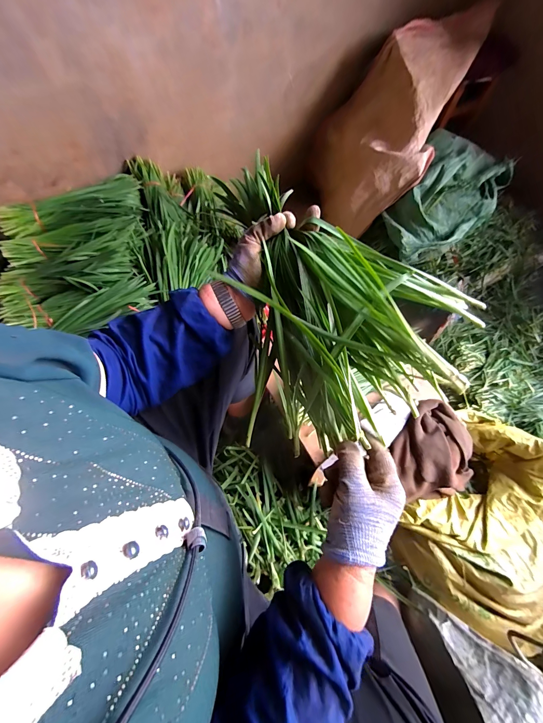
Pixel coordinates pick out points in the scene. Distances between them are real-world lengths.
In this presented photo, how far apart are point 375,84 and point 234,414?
1.223 m

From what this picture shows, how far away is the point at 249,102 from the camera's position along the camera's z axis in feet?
3.480

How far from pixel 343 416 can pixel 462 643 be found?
19.18 inches

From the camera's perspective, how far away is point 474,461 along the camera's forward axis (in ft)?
2.552

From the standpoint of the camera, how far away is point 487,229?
3.438ft

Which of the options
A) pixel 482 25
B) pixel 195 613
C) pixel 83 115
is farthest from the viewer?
pixel 482 25

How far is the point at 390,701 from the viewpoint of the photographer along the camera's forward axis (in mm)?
350

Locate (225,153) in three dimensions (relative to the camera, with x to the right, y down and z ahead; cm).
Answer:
(-18.0, -81.6, 115.5)

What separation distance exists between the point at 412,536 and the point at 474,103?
144.1 cm

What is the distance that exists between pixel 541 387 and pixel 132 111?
5.305ft

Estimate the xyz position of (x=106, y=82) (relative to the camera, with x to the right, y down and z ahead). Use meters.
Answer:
(-0.463, -0.785, 0.829)

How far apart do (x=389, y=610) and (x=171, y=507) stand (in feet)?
1.717

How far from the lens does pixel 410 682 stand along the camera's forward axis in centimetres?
39.3

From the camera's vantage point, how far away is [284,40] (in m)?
0.952

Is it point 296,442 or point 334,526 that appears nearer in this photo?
point 334,526

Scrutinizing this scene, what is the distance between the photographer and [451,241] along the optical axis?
0.951 m

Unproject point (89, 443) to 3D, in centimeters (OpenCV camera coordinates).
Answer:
(-14.9, 6.7, 24.2)

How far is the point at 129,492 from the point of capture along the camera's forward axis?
0.244m

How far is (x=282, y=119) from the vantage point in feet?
3.760

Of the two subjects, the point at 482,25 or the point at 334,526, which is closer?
the point at 334,526

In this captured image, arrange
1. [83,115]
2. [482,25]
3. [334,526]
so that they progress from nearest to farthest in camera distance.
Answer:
[334,526] → [83,115] → [482,25]

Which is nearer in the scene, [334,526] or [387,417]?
[334,526]

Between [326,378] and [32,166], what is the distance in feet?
4.060
